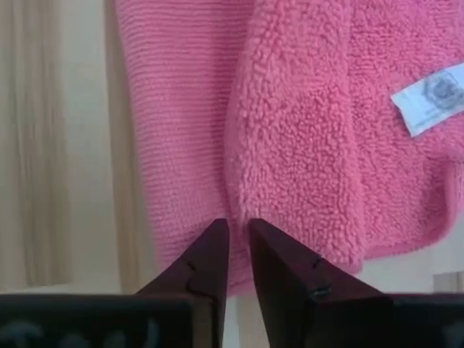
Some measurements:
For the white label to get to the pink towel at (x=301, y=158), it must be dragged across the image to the left.
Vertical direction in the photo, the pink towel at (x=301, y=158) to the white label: up.
